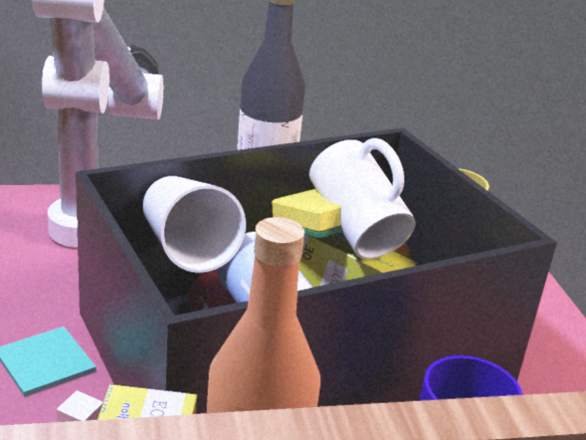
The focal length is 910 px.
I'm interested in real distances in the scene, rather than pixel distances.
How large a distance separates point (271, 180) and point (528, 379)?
33.8 cm

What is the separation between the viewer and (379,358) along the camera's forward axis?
811mm

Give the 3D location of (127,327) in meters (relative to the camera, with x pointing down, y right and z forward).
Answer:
(0.093, -0.144, 0.786)

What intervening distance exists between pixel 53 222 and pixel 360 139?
0.372 m

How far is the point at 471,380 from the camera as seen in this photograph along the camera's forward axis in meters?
0.805

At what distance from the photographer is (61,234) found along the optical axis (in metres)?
1.057

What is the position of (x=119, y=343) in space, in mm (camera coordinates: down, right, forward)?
(113, -158, 821)

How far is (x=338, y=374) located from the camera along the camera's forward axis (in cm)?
79.6

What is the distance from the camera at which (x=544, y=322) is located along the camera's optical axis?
1.030 meters

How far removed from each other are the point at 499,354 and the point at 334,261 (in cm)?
18.5

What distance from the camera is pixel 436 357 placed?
847mm

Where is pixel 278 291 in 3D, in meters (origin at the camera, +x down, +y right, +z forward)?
(0.044, -0.009, 0.563)

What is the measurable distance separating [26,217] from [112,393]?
55.7 centimetres

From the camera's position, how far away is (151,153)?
2.805 m

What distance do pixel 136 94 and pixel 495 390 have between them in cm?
58.3

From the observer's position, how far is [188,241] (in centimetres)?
89.6

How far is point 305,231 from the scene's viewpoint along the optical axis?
900mm

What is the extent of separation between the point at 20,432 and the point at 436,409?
0.136m
